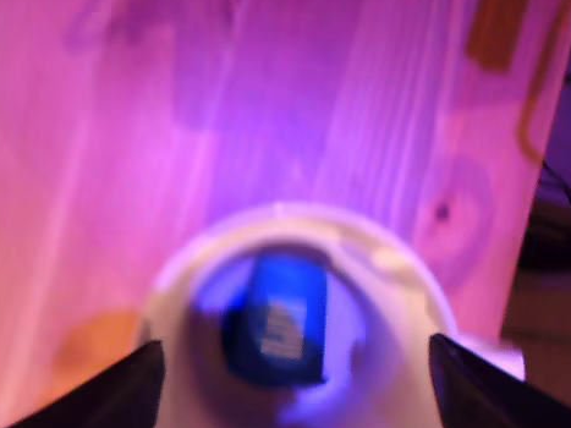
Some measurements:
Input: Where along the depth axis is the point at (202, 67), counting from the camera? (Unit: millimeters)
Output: 225 mm
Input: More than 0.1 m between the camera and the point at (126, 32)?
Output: yes
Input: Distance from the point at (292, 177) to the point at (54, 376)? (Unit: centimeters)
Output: 12.2 cm
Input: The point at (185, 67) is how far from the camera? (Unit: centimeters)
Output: 22.5 cm
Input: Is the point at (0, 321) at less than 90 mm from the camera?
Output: no
